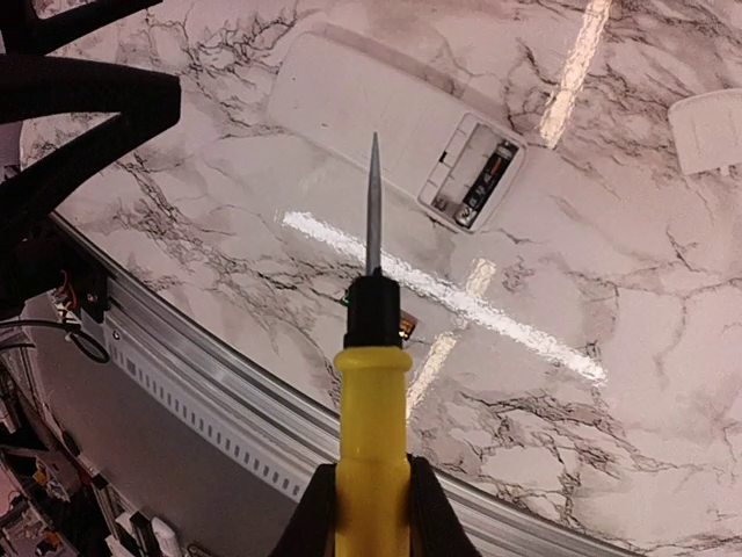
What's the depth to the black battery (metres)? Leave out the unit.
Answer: 0.169
